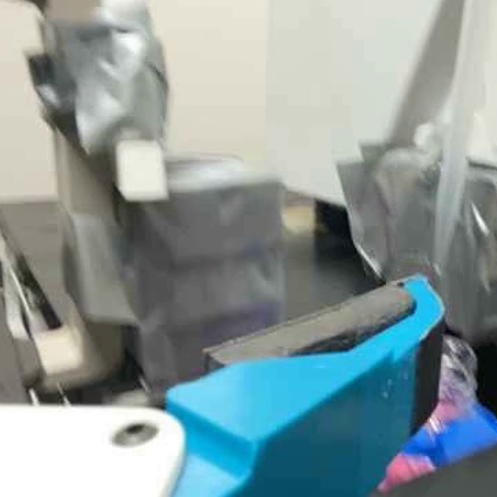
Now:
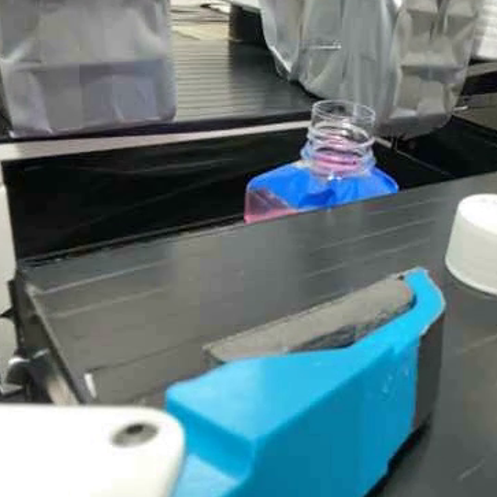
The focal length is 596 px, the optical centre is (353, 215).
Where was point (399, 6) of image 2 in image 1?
[485, 233]
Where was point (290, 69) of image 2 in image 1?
[378, 271]
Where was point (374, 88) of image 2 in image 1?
[464, 299]
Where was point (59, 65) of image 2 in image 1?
[188, 321]
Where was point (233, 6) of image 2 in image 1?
[319, 202]
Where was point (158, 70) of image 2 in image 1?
[269, 313]
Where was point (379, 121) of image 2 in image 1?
[470, 330]
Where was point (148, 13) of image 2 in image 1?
[264, 265]
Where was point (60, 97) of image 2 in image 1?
[186, 344]
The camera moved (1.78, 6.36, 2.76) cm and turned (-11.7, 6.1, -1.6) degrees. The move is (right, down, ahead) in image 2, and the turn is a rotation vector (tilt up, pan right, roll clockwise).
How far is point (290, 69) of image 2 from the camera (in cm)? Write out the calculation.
In image 1: (378, 271)
Lens distortion: small
Without the rotation = (378, 271) rotated by (11.7, -6.1, 1.6) degrees = (314, 149)
Parallax in y = 149 - 69 = 80 px
Pixels from centre = 149 - 215 = -66 px
Depth = (focal length × move down - pixels from centre × move ahead) / parallax = (596 × 6.36 - (-66) × 2.76) / 80 = (3790.56 - (-182.16)) / 80 = 3972.72 / 80 = 49.7 cm
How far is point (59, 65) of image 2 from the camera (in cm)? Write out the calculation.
In image 1: (188, 321)
Lens distortion: small
Without the rotation = (188, 321) rotated by (11.7, -6.1, 1.6) degrees = (119, 194)
Parallax in y = 194 - 65 = 129 px
Pixels from centre = 194 - 215 = -21 px
Depth = (focal length × move down - pixels from centre × move ahead) / parallax = (596 × 6.36 - (-21) × 2.76) / 129 = (3790.56 - (-57.96)) / 129 = 3848.52 / 129 = 29.8 cm
